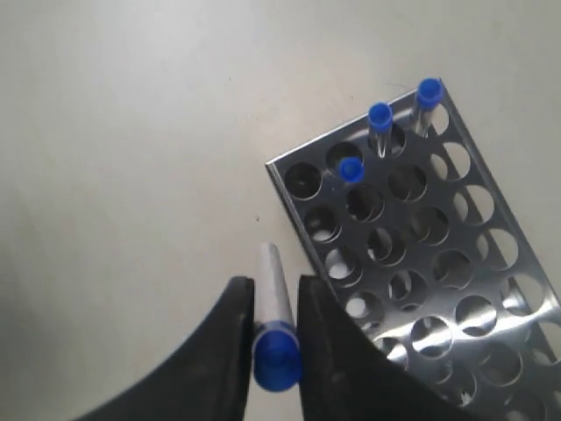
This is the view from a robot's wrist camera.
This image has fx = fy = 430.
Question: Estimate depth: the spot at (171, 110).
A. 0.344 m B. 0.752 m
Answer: A

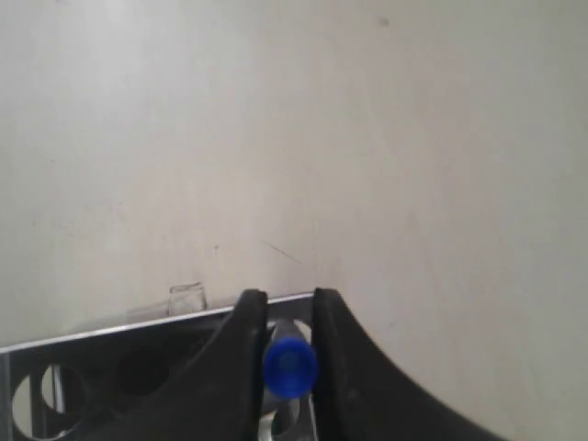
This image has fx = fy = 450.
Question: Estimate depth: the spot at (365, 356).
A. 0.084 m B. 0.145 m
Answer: A

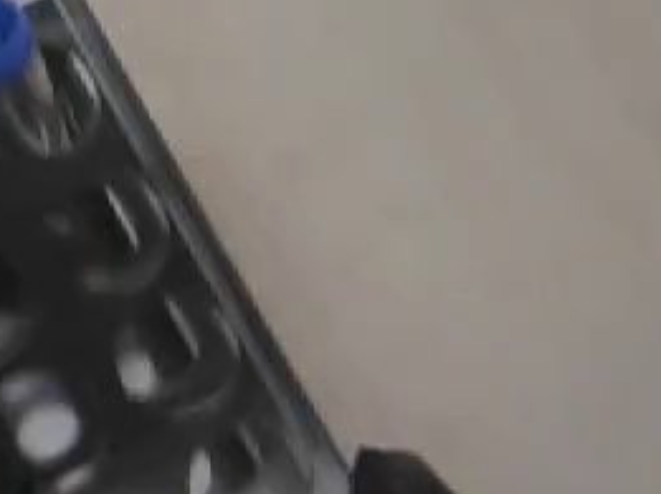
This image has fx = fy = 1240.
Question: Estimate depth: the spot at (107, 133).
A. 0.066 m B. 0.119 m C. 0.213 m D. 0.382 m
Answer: C

